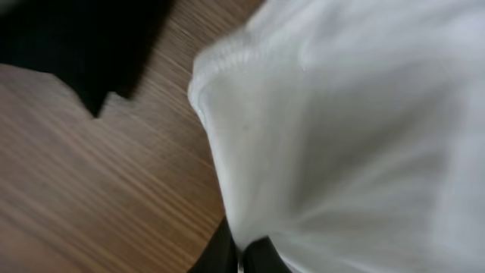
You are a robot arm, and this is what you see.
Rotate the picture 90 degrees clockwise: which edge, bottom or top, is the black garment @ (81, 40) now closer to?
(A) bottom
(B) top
(B) top

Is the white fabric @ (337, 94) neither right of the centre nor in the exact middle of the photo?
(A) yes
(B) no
(B) no

